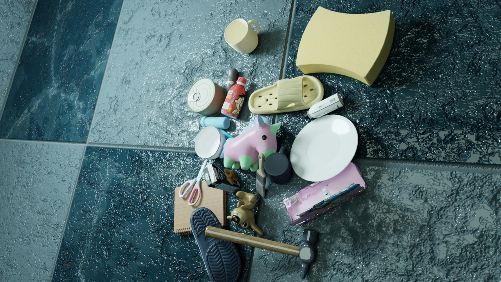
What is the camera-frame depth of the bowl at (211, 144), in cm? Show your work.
Opposite edges: (210, 126), (209, 159)
Actual span across the view ≈ 11.4 cm
Span in the image = √((210 − 209)² + (159 − 126)²) = 33 px
Focal length ≈ 360 px
Depth = focal length × actual span / span in the image = 360 × 11.4 / 33 = 124.4 cm
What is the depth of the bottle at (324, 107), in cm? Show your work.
Opposite edges: (305, 116), (342, 98)
Actual span across the view ≈ 12.0 cm
Span in the image = √((342 − 305)² + (116 − 98)²) = 41 px
Depth = focal length × actual span / span in the image = 360 × 12.0 / 41 = 105.4 cm
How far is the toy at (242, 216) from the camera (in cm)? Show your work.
Opposite edges: (257, 192), (257, 233)
Actual span across the view ≈ 12.0 cm
Span in the image = 233 − 192 = 41 px
Depth = focal length × actual span / span in the image = 360 × 12.0 / 41 = 105.4 cm
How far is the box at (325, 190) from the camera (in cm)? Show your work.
Opposite edges: (288, 214), (361, 174)
Actual span across the view ≈ 22.0 cm
Span in the image = √((361 − 288)² + (214 − 174)²) = 83 px
Depth = focal length × actual span / span in the image = 360 × 22.0 / 83 = 95.4 cm
